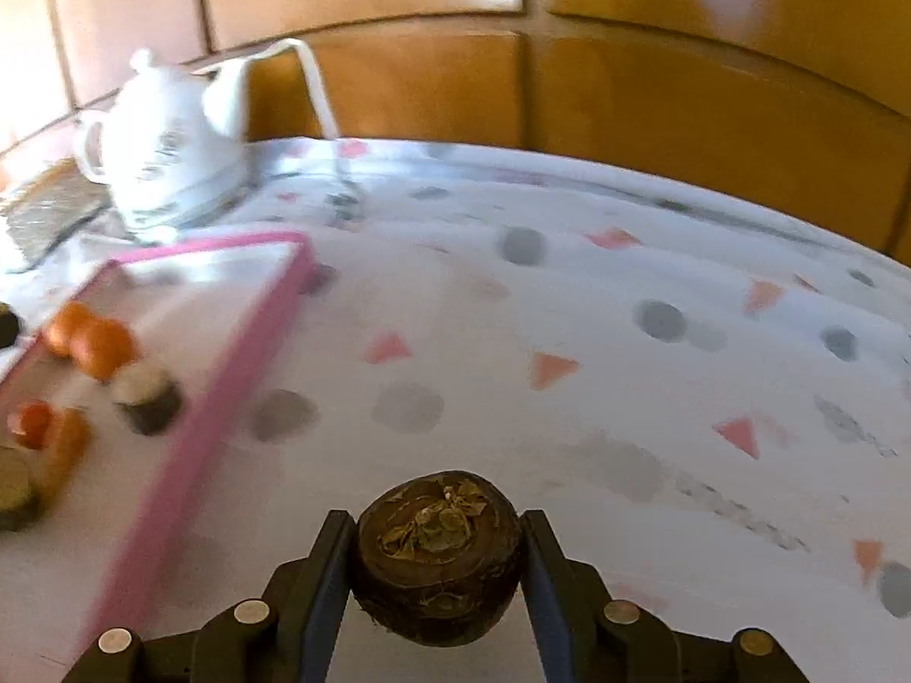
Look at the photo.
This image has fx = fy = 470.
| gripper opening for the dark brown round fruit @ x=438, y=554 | 0.039m. |
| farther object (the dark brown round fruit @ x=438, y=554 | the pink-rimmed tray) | The pink-rimmed tray. |
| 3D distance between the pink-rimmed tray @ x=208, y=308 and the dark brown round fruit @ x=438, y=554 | 0.248m. |
